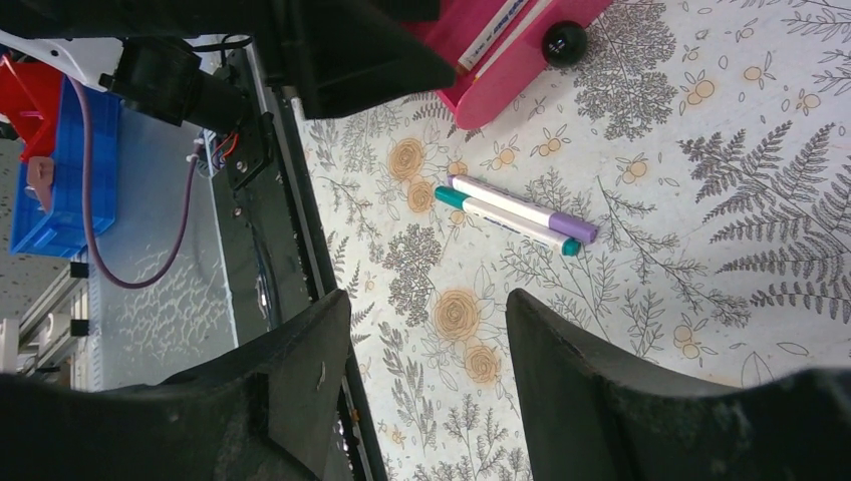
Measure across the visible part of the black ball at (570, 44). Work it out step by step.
Physical size ≈ 2.9 cm
Edges: (542, 44), (587, 44)
Size in pixels = 587 − 542 = 45 px
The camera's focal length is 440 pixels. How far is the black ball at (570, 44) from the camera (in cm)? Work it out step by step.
Distance = focal length × physical size ÷ size in pixels = 440 × 2.9 ÷ 45 = 28.4 cm
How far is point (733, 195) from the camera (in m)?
0.25
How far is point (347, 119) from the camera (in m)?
0.44
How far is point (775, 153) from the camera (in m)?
0.24
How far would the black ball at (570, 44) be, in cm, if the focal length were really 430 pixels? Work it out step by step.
Distance = focal length × physical size ÷ size in pixels = 430 × 2.9 ÷ 45 = 27.7 cm
